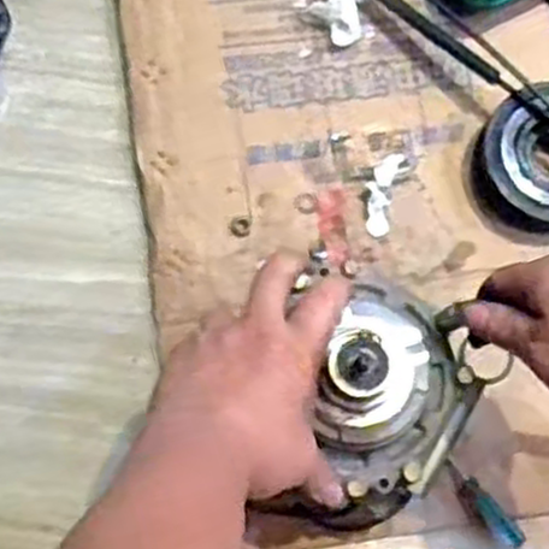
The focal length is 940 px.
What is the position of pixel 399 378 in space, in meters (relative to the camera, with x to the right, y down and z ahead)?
(0.070, 0.058, 0.527)

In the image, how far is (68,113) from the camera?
0.725m

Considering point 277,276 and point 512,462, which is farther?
point 512,462

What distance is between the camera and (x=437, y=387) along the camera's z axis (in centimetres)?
54.9

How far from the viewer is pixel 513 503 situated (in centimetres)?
65.6

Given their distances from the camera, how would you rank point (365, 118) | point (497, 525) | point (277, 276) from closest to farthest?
point (277, 276) < point (497, 525) < point (365, 118)

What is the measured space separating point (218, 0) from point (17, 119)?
180mm

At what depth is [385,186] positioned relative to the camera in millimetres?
686

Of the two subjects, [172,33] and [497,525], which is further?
[172,33]

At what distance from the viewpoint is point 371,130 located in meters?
0.708

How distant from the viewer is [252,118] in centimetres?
70.5

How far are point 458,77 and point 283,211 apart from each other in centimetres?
17.0

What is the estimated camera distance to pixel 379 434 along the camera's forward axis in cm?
52.3

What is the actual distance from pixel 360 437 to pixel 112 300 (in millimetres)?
243

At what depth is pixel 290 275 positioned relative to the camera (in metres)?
0.536

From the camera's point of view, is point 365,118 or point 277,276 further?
point 365,118

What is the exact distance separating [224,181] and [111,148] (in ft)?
0.315

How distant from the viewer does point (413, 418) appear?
528 mm

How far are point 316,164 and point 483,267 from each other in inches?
5.69

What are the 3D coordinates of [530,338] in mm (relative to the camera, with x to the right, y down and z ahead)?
(128, 32, 474)

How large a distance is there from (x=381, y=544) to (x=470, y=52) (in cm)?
35.5

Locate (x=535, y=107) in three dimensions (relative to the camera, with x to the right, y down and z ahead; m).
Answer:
(0.186, -0.119, 0.674)

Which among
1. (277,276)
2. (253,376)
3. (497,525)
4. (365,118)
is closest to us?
(253,376)
